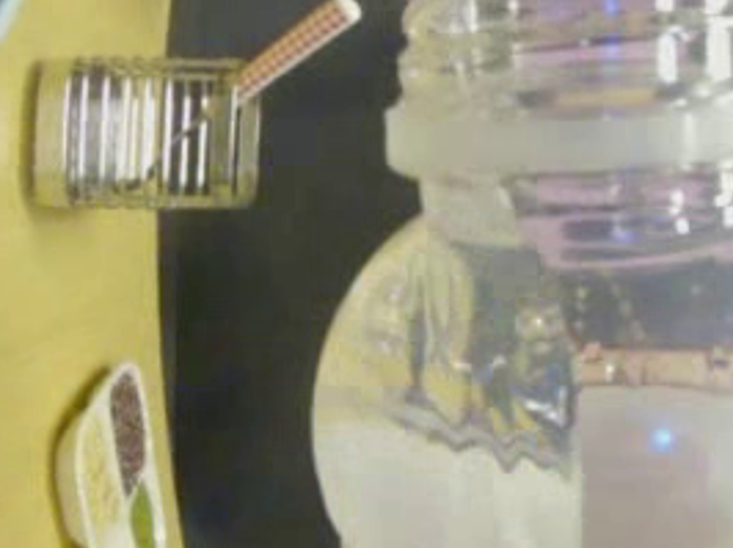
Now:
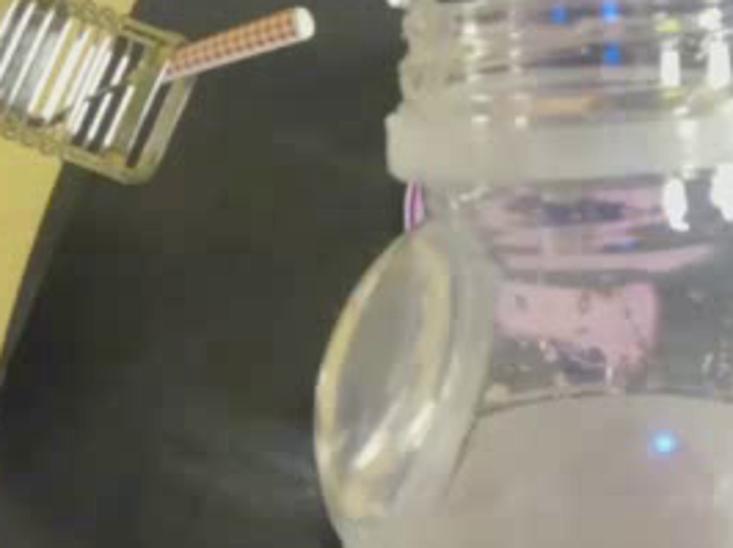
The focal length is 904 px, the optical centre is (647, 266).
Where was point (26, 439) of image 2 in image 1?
[218, 484]
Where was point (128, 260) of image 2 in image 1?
[252, 284]
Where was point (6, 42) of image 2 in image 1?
[74, 122]
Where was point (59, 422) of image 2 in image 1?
[248, 452]
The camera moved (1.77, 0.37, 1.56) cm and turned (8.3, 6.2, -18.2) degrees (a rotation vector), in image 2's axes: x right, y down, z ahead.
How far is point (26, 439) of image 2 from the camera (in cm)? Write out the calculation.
In image 1: (218, 484)
Lens distortion: too large to triangulate
Depth ~ 62.6 cm
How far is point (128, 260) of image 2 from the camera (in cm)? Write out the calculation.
In image 1: (252, 284)
Lens distortion: too large to triangulate
Depth ~ 69.1 cm
